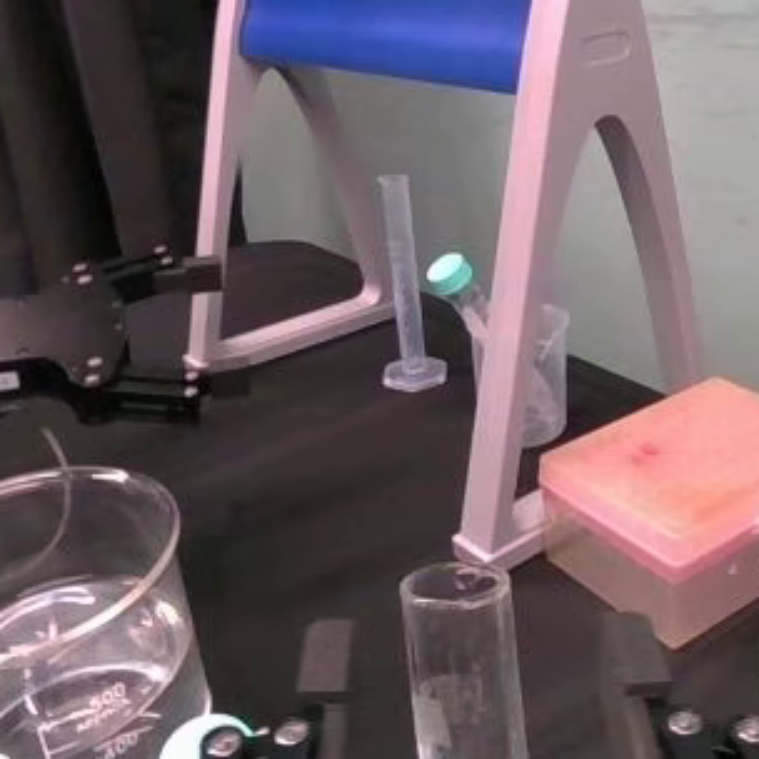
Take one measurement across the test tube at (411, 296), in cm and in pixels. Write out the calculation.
Physical size ~ 11.7 cm
Edges: (410, 205), (414, 389)
Apparent size = sqrt((414 - 410)**2 + (389 - 205)**2) = 184 px
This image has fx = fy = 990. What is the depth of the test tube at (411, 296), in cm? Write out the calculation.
Distance = focal length * physical size / apparent size = 990 * 11.7 / 184 = 63.0 cm
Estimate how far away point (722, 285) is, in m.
0.874
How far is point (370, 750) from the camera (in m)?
0.360
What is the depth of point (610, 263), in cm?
96.7
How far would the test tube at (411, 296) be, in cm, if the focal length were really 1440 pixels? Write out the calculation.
Distance = focal length * physical size / apparent size = 1440 * 11.7 / 184 = 91.6 cm
